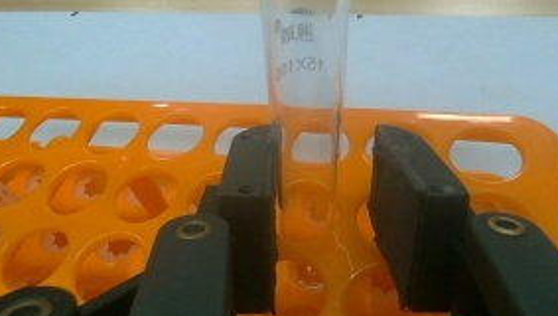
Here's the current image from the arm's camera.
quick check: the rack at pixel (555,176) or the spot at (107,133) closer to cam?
the rack at pixel (555,176)
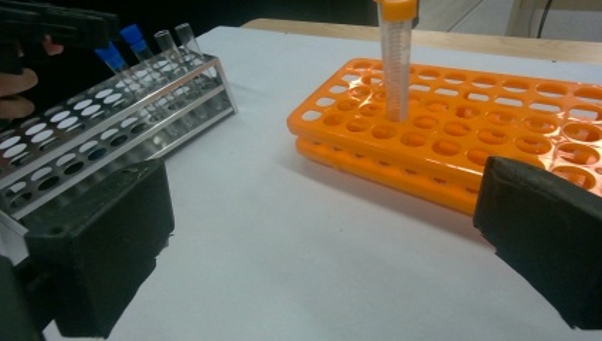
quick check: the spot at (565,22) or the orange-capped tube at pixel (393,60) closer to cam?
the orange-capped tube at pixel (393,60)
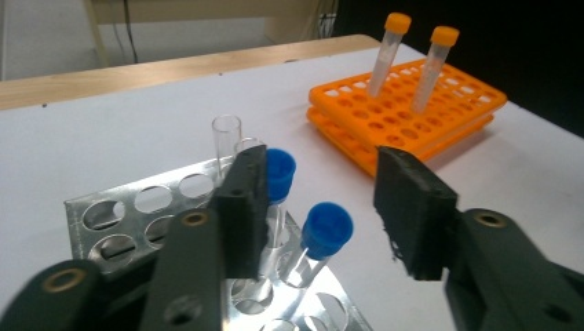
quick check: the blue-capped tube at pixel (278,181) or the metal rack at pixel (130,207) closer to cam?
the blue-capped tube
